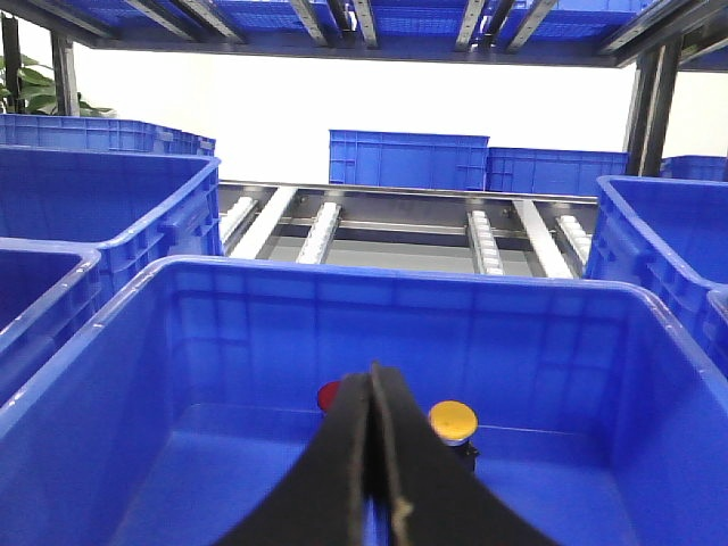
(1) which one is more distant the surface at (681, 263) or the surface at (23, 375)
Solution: the surface at (681, 263)
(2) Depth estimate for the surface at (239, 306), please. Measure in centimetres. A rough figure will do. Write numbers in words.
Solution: fifty centimetres
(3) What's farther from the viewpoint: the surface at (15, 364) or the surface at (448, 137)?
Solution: the surface at (448, 137)
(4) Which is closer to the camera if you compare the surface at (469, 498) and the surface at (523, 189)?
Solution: the surface at (469, 498)
